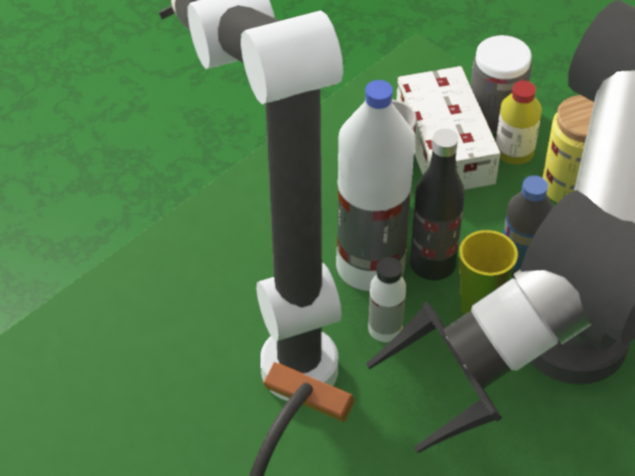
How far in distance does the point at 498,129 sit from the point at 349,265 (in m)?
0.309

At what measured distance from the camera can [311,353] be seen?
1673 millimetres

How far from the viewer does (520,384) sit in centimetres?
173.1

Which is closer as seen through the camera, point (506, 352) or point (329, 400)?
point (506, 352)

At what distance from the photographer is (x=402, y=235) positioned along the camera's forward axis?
1765 millimetres

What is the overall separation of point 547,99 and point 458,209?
62.64 inches

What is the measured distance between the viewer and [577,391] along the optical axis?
172.5cm

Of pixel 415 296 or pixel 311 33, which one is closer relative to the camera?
pixel 311 33

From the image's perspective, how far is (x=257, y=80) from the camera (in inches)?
53.16

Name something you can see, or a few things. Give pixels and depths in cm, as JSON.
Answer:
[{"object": "jar", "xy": [498, 74], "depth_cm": 191.2}]

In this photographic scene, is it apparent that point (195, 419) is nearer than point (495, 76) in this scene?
Yes

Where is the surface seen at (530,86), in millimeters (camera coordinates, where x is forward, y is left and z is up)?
(1891, -279, 199)

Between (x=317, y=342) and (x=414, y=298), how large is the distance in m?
0.197

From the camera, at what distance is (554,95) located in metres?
3.276

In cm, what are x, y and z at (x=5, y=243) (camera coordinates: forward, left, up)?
(299.3, 64.8, -1.1)

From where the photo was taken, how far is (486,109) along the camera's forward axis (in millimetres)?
1963

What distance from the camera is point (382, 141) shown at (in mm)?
1632

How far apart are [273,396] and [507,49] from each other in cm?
58.1
